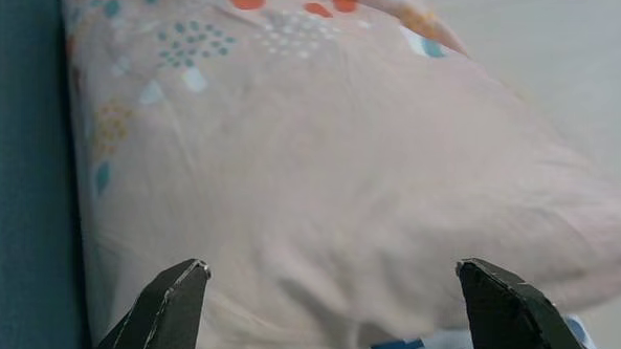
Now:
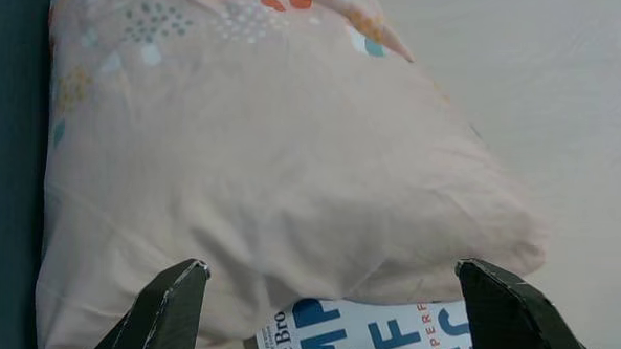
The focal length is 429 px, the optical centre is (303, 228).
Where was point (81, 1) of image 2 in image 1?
[104, 26]
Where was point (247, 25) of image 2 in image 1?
[296, 37]
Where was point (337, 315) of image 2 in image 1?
[421, 345]
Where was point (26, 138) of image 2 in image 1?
[57, 179]
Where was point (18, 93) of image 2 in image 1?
[43, 132]
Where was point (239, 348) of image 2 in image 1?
out of view
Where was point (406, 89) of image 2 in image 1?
[476, 92]
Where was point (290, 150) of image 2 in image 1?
[373, 177]
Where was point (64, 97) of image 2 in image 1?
[102, 136]
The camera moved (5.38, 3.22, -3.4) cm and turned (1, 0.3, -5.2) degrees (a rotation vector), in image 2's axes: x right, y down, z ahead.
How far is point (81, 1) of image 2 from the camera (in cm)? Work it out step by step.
In image 1: (104, 26)
Lens distortion: small
With the camera's turn undone = (104, 26) rotated by (-1, -0.3, 5.2) degrees = (122, 17)
Disparity in x = 122 - 81 = 41 px
Pixels from centre = 122 - 303 = -181 px
Depth = (focal length * move right - pixels from centre * move ahead) / disparity = (429 * 5.38 - (-181) * (-3.4)) / 41 = (2308.02 - 615.4) / 41 = 1692.62 / 41 = 41.3 cm
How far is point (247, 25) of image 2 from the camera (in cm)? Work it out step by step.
In image 1: (296, 37)
Lens distortion: small
With the camera's turn undone = (296, 37) rotated by (-1, -0.3, 5.2) degrees = (311, 46)
Disparity in x = 311 - 247 = 64 px
Pixels from centre = 311 - 303 = 8 px
Depth = (focal length * move right - pixels from centre * move ahead) / disparity = (429 * 5.38 - 8 * (-3.4)) / 64 = (2308.02 - (-27.2)) / 64 = 2335.22 / 64 = 36.5 cm
